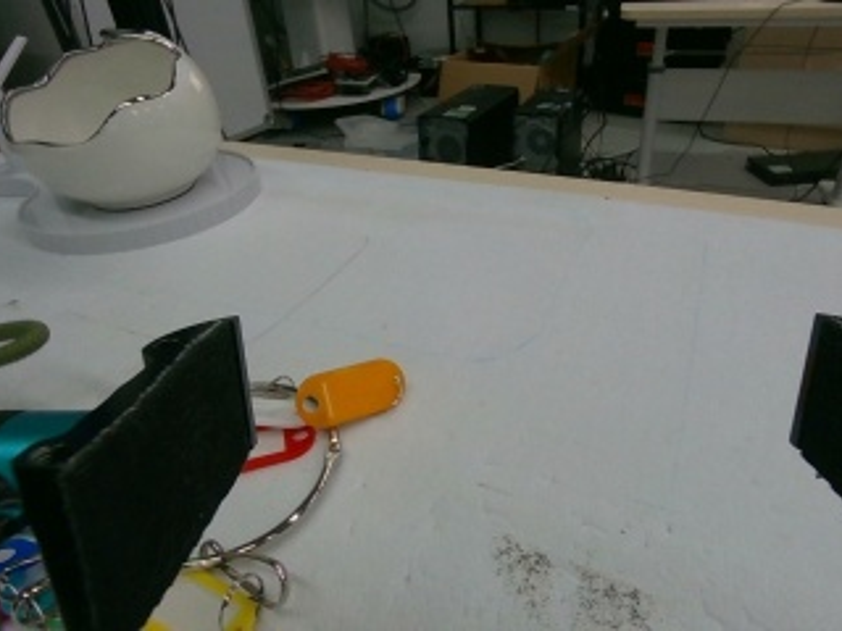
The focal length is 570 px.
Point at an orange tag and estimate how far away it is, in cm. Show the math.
Location: (351, 393)
Edge pixels: (299, 408), (402, 377)
Span in the image = √((402 − 299)² + (408 − 377)²) = 108 px
Actual span ≈ 4.3 cm
Depth = focal length × actual span ÷ span in the image = 570 × 4.3 ÷ 108 = 22.7 cm
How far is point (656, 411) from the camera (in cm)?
23.4
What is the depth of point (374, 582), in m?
0.180
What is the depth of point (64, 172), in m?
0.361
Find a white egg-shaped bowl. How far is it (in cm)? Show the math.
Location: (114, 124)
Edge pixels: (21, 160), (212, 93)
Span in the image = √((212 − 21)² + (160 − 93)²) = 202 px
Actual span ≈ 12.6 cm
Depth = focal length × actual span ÷ span in the image = 570 × 12.6 ÷ 202 = 35.6 cm
